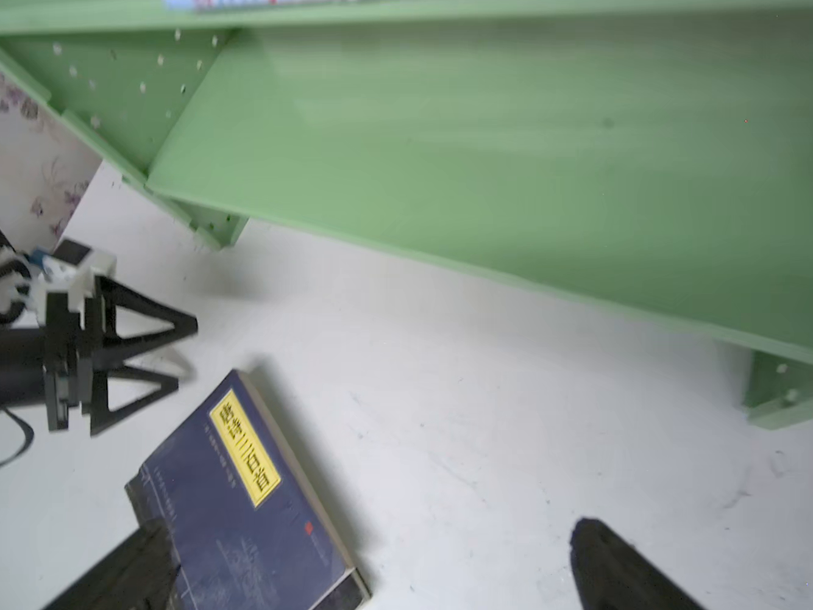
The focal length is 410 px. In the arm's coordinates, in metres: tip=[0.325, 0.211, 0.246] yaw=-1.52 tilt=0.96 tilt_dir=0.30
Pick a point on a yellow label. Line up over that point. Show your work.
Yellow label: at (245, 449)
Where the gripper would land: (474, 528)
Gap right in the image ≈ -0.184 m
Gap up in the image ≈ 0.055 m
Image right, in the arm's axes = (cos(yaw), sin(yaw)) = (cos(-1.52), sin(-1.52)) = (0.051, -0.999)
Image up, in the arm's axes = (-sin(yaw), cos(yaw)) = (0.999, 0.051)
Move = gap right * image right + gap up * image up = -0.184 * (0.051, -0.999) + 0.055 * (0.999, 0.051) = (0.046, 0.187) m
Goal = tip + move = (0.325, 0.211) + (0.046, 0.187) = (0.371, 0.398) m
Length of the move = sqrt(0.046^2 + 0.187^2) = 0.193 m
Already lined up (within 0.02 m)? 0.193 >= 0.02, so no
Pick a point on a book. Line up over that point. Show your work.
Book: at (269, 588)
Where the gripper would land: (474, 528)
Gap right in the image ≈ -0.151 m
Gap up in the image ≈ -0.039 m
Image right, in the arm's axes = (cos(yaw), sin(yaw)) = (cos(-1.52), sin(-1.52)) = (0.051, -0.999)
Image up, in the arm's axes = (-sin(yaw), cos(yaw)) = (0.999, 0.051)
Move = gap right * image right + gap up * image up = -0.151 * (0.051, -0.999) + (-0.039) * (0.999, 0.051) = (-0.047, 0.149) m
Goal = tip + move = (0.325, 0.211) + (-0.047, 0.149) = (0.278, 0.360) m
Length of the move = sqrt((-0.047)^2 + 0.149^2) = 0.156 m
Already lined up (within 0.02 m)? 0.156 >= 0.02, so no
